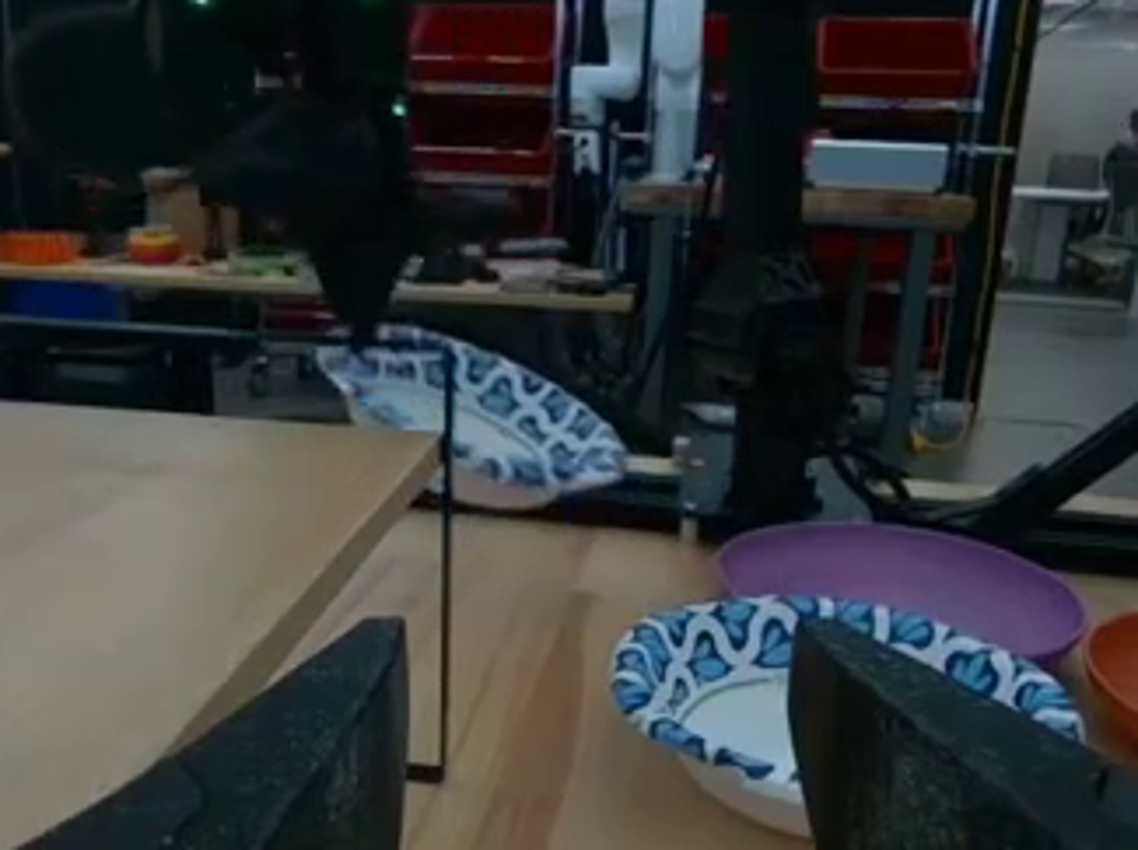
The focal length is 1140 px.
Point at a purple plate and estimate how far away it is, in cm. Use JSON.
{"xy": [915, 571], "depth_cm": 66.9}
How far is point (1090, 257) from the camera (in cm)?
445.2
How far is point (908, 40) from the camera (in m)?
3.632
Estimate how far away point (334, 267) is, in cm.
61.7
